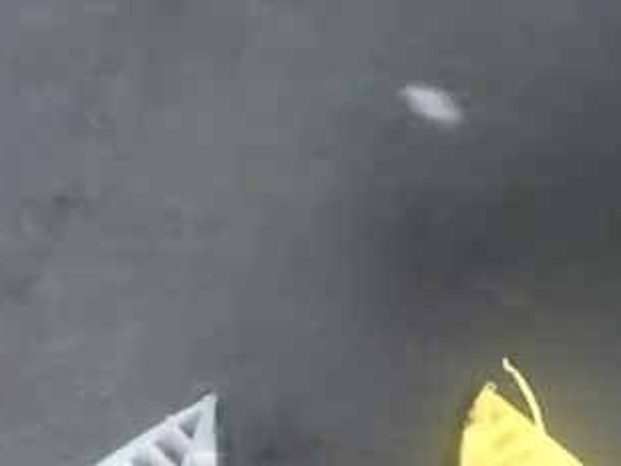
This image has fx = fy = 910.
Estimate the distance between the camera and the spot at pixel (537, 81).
15 cm
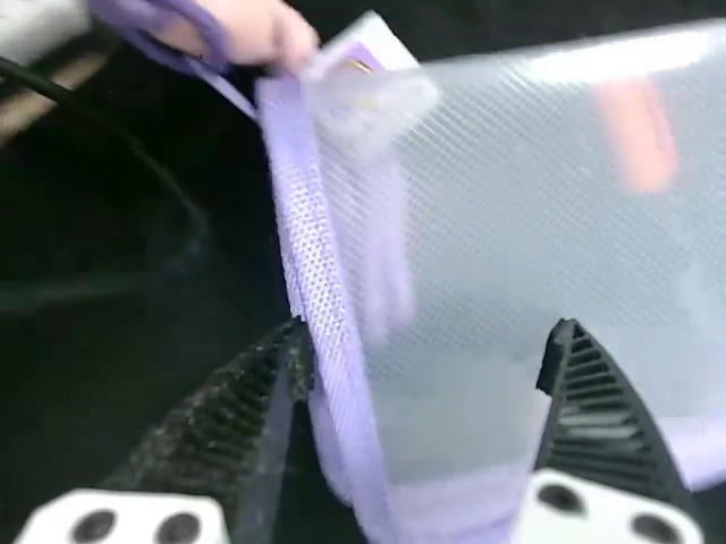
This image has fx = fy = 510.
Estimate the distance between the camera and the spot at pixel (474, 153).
15 cm
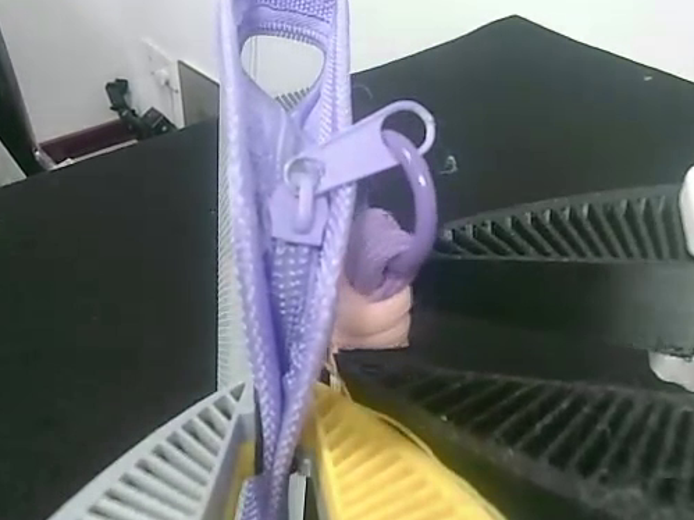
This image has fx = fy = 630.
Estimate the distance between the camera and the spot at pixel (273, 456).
11 cm
